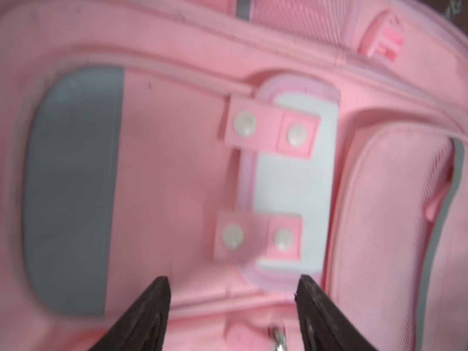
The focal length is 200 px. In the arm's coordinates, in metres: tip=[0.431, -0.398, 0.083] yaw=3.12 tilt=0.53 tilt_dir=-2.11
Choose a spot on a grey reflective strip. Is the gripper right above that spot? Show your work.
Grey reflective strip: pixel (71, 157)
Spot straight below the gripper: (226, 272)
Gap right in the image ≈ -0.071 m
Gap up in the image ≈ 0.058 m
Image right, in the arm's axes = (cos(yaw), sin(yaw)) = (cos(3.12), sin(3.12)) = (-1.000, 0.022)
Image up, in the arm's axes = (-sin(yaw), cos(yaw)) = (-0.022, -1.000)
Move = gap right × image right + gap up × image up = -0.071 × (-1.000, 0.022) + 0.058 × (-0.022, -1.000) = (0.070, -0.060) m
Goal = tip + move = (0.431, -0.398) + (0.070, -0.060) = (0.501, -0.458) m
Distance to move = √(0.070² + (-0.060)²) = 0.092 m
Lined up (within 0.02 m)? 0.092 ≥ 0.02, so no
